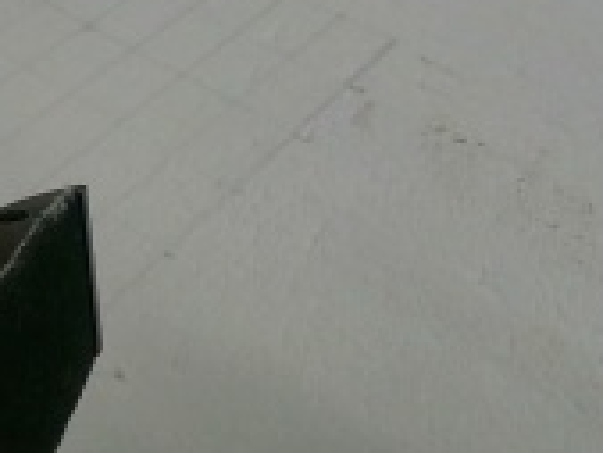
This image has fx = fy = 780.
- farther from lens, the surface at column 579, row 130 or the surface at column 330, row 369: surface at column 579, row 130
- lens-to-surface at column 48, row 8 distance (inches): 9.3
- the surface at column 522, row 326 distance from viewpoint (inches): 6.4
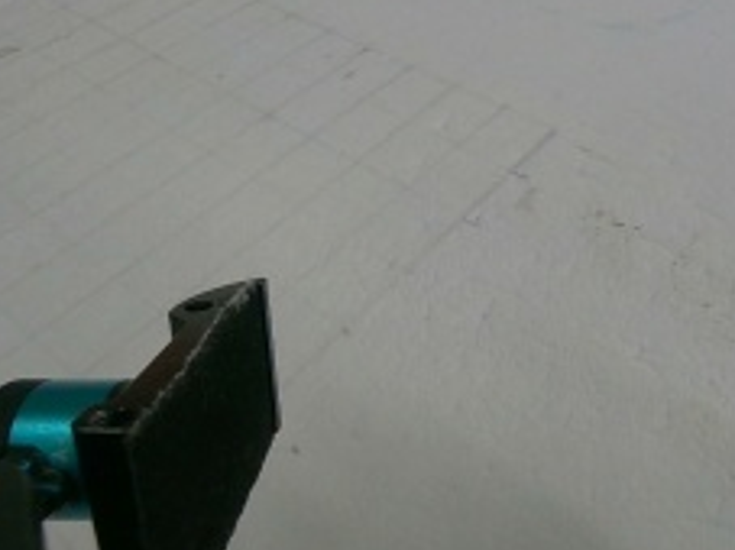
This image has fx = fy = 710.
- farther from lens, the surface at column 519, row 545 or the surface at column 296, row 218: surface at column 296, row 218
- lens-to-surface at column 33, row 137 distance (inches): 9.3
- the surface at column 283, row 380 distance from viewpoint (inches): 6.5
